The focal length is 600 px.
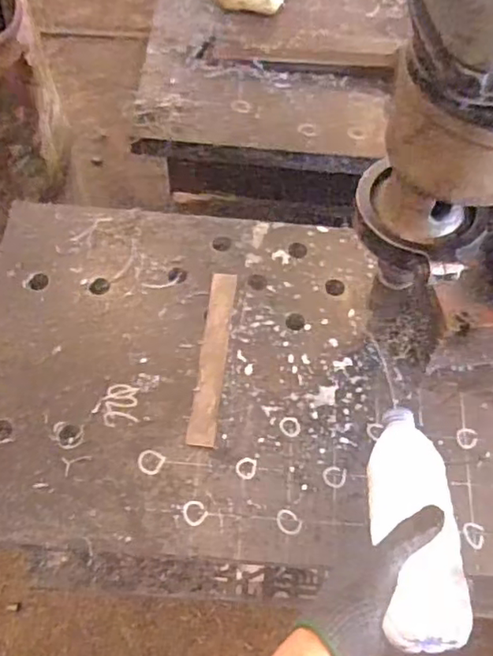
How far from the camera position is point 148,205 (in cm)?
203.0

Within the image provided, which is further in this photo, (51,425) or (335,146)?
(335,146)

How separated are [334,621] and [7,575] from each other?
1.12 meters

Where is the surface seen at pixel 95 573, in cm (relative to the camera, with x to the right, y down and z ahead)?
(-23.8, 38.8, 91.3)

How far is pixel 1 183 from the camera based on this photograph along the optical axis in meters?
1.06

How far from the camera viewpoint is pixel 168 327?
741 millimetres

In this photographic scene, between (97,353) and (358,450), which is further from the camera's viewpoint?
(97,353)

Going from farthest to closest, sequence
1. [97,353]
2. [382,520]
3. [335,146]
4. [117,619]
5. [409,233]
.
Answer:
[117,619] > [335,146] > [97,353] > [409,233] > [382,520]

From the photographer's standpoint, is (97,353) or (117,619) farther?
(117,619)

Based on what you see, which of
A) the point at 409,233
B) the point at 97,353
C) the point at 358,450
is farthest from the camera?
the point at 97,353

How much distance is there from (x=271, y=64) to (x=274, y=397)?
570 millimetres

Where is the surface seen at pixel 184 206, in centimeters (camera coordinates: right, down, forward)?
(-12.8, -24.8, 133.0)

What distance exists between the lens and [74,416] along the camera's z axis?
0.68 m

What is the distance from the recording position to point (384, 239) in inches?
21.98

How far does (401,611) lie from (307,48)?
0.86 metres

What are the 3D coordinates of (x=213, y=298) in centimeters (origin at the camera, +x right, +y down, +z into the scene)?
(-4.0, -3.4, 76.1)

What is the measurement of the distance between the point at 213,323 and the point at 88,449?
209mm

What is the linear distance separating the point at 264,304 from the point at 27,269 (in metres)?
0.30

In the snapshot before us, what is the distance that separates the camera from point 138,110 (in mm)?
922

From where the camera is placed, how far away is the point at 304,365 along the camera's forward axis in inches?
28.31

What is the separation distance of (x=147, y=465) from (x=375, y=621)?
295 mm

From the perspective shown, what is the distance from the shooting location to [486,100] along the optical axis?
16.38 inches

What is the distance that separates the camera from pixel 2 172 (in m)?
1.06
